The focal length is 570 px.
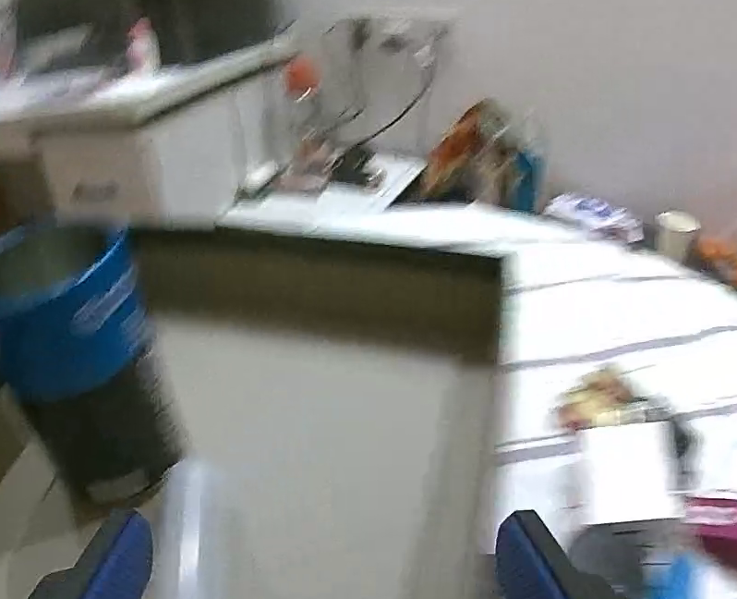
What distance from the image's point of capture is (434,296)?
0.309 m

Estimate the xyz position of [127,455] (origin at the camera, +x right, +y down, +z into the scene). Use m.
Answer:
(-0.098, 0.062, 0.211)

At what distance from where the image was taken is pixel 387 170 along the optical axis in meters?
1.229

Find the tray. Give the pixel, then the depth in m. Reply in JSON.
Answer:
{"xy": [314, 266], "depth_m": 0.320}

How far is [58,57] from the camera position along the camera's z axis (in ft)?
4.513

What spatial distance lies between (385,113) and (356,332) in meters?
1.024

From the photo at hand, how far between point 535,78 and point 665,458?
1022 mm

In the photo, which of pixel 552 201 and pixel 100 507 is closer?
pixel 100 507

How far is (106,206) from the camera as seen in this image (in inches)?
38.68

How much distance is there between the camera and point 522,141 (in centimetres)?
102.6

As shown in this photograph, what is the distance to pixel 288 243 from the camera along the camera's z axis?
319 millimetres

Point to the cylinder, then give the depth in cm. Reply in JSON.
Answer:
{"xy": [74, 331], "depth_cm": 17.5}

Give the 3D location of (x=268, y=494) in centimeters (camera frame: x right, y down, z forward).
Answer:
(-4.3, 8.3, 23.2)

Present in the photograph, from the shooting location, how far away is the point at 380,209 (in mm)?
1094

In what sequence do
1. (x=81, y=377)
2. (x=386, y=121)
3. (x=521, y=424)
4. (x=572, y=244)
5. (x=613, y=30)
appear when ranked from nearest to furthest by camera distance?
1. (x=81, y=377)
2. (x=521, y=424)
3. (x=572, y=244)
4. (x=613, y=30)
5. (x=386, y=121)

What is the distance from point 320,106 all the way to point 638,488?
1.084 m

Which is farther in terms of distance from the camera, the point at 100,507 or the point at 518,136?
the point at 518,136

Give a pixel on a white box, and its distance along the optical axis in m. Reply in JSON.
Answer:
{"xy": [628, 479], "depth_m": 0.212}

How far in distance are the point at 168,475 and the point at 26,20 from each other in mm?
1620

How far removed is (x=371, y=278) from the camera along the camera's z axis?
314 mm
